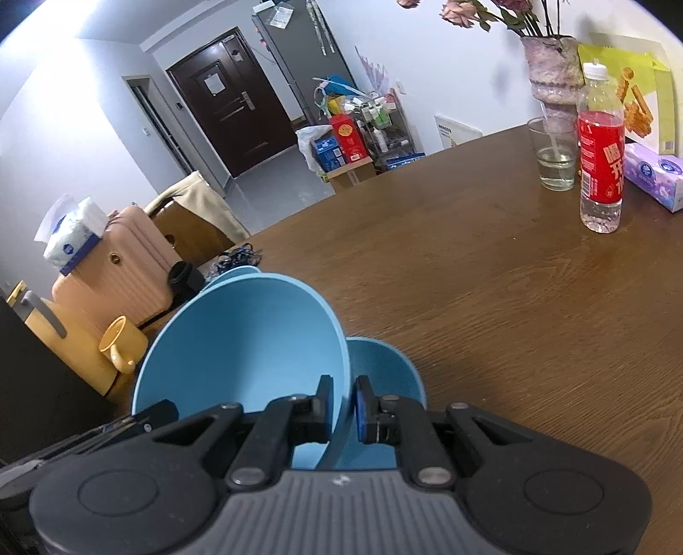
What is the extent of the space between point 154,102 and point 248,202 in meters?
2.009

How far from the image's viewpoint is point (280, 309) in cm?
19.0

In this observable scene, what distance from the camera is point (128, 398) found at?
0.498 meters

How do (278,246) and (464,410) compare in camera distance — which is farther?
(278,246)

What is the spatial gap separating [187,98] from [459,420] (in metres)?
5.218

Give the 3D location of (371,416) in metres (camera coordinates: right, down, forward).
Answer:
(0.009, 0.035, 0.097)

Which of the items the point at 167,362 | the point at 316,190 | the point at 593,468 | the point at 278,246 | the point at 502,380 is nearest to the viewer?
the point at 593,468

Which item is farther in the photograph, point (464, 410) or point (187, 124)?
point (187, 124)

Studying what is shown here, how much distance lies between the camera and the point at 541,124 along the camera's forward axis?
1.212 feet

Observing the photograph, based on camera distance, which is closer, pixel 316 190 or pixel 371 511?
pixel 371 511

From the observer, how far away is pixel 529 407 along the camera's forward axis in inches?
9.49

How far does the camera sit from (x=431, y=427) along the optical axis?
7.7 centimetres

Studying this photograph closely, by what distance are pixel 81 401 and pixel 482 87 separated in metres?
1.422

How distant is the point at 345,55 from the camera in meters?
2.170

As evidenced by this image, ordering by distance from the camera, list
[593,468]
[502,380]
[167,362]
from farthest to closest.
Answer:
[502,380], [167,362], [593,468]

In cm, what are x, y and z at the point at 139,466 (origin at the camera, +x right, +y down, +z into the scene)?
(-4.3, 3.4, 5.1)

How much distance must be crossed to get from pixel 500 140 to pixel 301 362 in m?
0.686

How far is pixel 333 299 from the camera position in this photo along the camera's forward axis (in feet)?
1.459

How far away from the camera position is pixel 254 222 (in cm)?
292.9

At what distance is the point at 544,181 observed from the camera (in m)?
0.418

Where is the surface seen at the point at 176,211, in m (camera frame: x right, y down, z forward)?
(-0.460, -0.267, 0.762)

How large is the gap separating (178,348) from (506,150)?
0.681 meters

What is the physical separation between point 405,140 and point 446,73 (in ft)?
3.188
